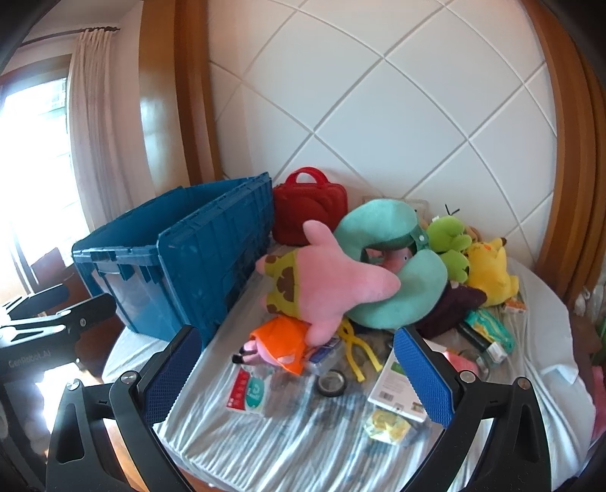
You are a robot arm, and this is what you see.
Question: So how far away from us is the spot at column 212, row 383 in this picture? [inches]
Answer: 16.2

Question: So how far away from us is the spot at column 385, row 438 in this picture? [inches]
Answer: 10.4

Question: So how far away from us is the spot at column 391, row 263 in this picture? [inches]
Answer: 21.1

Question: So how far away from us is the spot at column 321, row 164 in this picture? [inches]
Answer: 34.0

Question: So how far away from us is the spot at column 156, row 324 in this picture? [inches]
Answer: 18.7

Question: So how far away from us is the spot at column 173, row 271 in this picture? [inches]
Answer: 13.3

